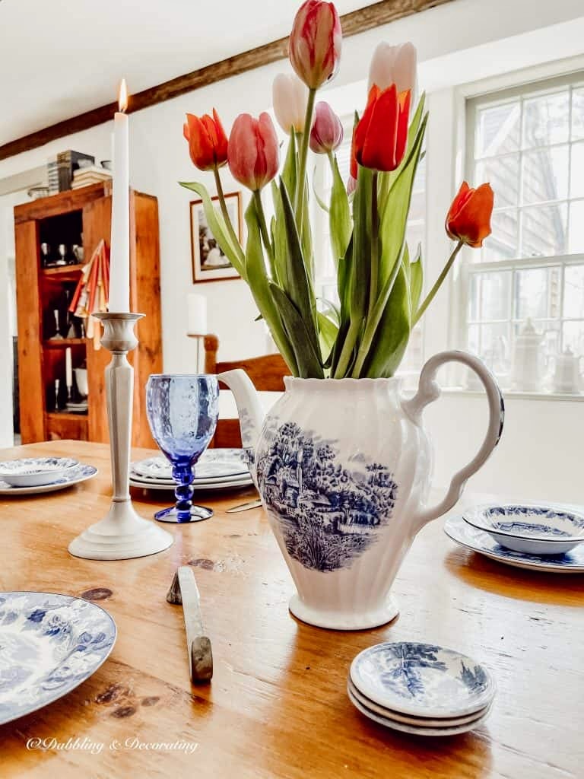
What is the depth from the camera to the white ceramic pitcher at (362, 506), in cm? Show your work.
Opposite edges: (238, 423), (503, 423)
Actual size across the view ≈ 22.6 cm
Apparent size = 503 − 238 = 265 px
Focal length ≈ 580 px
Depth = focal length × actual size / apparent size = 580 × 22.6 / 265 = 49.5 cm
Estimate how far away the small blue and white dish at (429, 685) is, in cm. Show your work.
Opposite edges: (349, 675), (492, 686)
Actual size across the view ≈ 9.5 cm
Apparent size = √((492 − 349)² + (686 − 675)²) = 143 px
Depth = focal length × actual size / apparent size = 580 × 9.5 / 143 = 38.5 cm
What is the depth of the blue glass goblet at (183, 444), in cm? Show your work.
Opposite edges: (182, 375), (182, 523)
Actual size across the view ≈ 20.1 cm
Apparent size = 523 − 375 = 148 px
Depth = focal length × actual size / apparent size = 580 × 20.1 / 148 = 78.8 cm
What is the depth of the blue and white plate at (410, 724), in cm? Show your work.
Opposite edges: (347, 696), (485, 719)
Actual size across the view ≈ 8.3 cm
Apparent size = √((485 − 347)² + (719 − 696)²) = 140 px
Depth = focal length × actual size / apparent size = 580 × 8.3 / 140 = 34.4 cm
